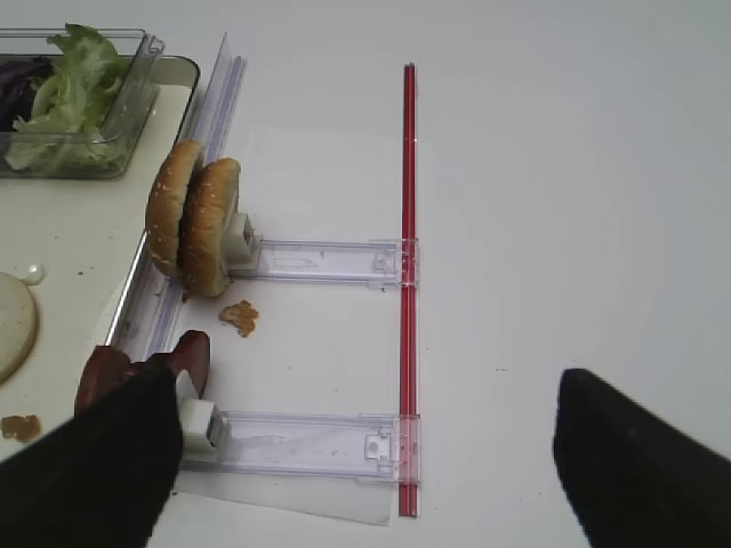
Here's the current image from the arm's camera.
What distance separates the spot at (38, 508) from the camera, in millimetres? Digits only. 72
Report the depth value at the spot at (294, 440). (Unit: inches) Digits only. 12.9
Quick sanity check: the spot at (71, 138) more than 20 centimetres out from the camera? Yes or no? yes
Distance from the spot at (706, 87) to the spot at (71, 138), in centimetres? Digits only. 53.8
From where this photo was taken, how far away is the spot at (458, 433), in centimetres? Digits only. 33.1
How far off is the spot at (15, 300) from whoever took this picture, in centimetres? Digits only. 36.9
